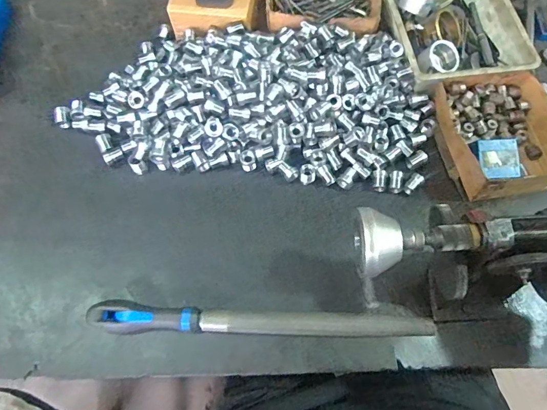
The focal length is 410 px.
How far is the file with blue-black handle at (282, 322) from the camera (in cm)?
43.1
